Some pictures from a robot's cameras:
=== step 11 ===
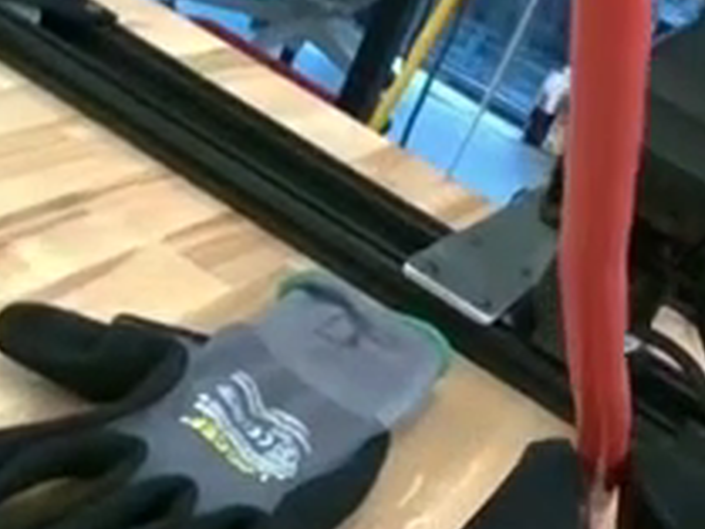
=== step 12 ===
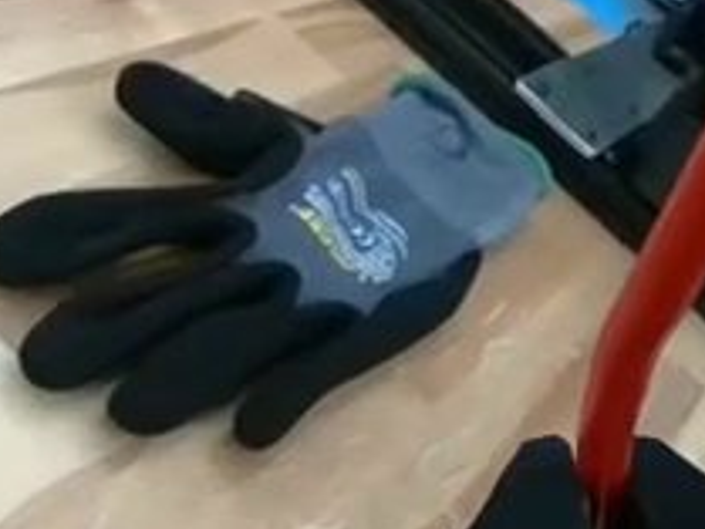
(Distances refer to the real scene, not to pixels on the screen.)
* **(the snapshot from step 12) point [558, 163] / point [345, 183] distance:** 14 centimetres
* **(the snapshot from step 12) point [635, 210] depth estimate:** 49 centimetres
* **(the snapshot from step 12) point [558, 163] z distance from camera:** 50 centimetres
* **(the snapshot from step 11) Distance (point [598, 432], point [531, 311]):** 43 centimetres
